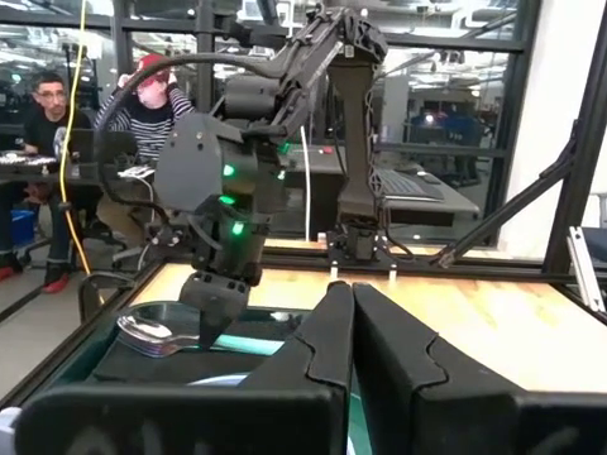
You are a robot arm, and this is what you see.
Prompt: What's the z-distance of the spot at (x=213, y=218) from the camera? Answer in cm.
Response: 37.6 centimetres, roughly.

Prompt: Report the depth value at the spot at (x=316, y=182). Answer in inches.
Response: It's 41.7 inches away.

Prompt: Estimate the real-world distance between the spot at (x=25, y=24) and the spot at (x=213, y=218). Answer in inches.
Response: My estimate is 148.9 inches.

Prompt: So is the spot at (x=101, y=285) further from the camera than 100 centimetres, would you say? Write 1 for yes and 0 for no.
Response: 0

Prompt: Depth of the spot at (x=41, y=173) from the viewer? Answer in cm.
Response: I'd estimate 182.2 centimetres.

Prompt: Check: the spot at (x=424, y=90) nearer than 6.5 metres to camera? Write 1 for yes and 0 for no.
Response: 1

